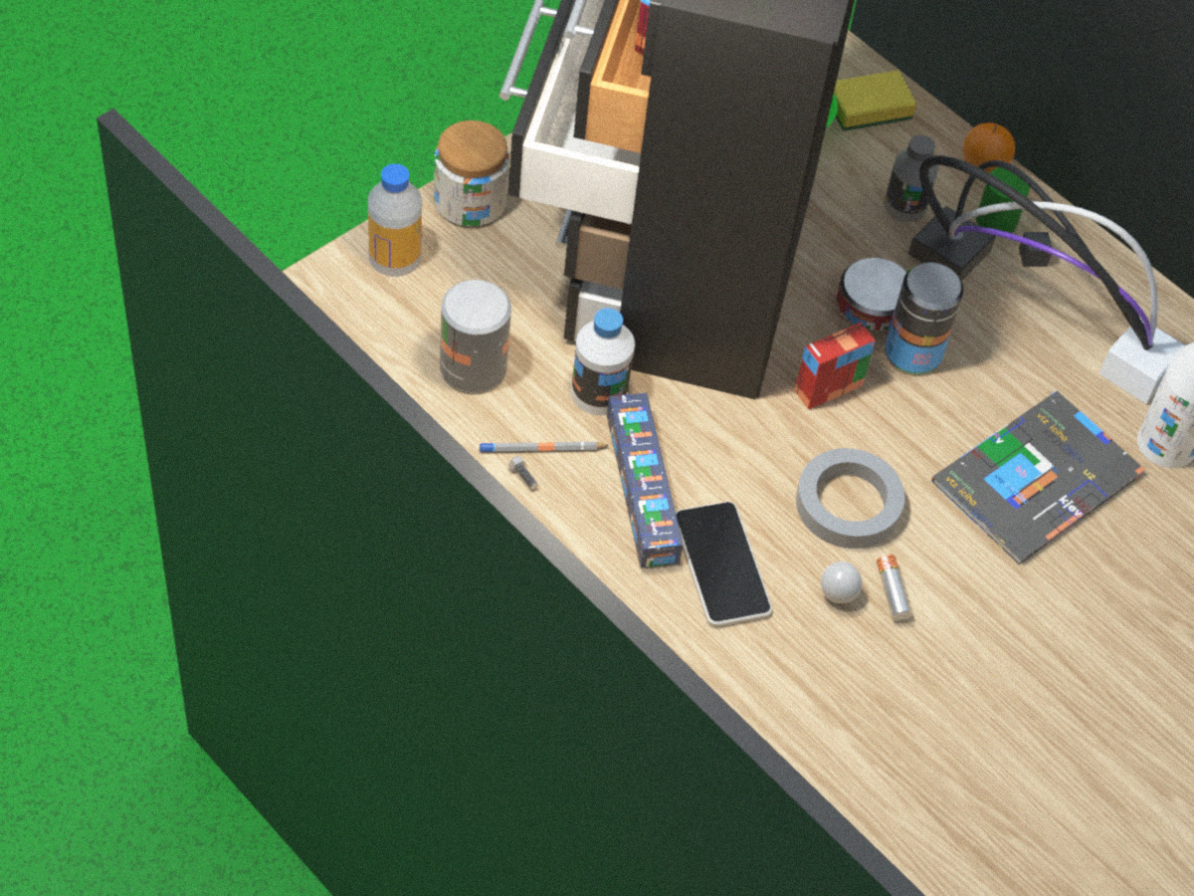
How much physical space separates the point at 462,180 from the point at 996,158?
0.637 metres

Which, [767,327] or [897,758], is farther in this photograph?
[767,327]

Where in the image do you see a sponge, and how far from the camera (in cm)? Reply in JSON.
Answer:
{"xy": [873, 101], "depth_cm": 271.8}

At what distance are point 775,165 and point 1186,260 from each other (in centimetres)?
91.3

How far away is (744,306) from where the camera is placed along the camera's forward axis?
2.356 m

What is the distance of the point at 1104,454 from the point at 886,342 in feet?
0.881

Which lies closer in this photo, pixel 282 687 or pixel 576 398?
pixel 576 398

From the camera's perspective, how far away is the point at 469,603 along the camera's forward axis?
209.3 cm

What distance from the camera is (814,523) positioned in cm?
236.4

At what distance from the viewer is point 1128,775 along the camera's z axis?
7.343ft

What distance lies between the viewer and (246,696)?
111.25 inches

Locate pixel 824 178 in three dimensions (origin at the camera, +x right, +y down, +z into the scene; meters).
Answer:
(0.269, -0.319, 2.676)

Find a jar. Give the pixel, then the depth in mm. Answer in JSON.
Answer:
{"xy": [471, 173], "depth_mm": 2517}

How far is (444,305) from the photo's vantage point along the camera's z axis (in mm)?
2381

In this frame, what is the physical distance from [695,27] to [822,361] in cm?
47.5

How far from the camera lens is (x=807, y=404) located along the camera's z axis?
247.0 cm

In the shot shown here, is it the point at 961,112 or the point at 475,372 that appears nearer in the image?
the point at 475,372

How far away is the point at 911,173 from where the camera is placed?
101.78 inches

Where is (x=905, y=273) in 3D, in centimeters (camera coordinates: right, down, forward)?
(33.4, -18.9, 244.3)
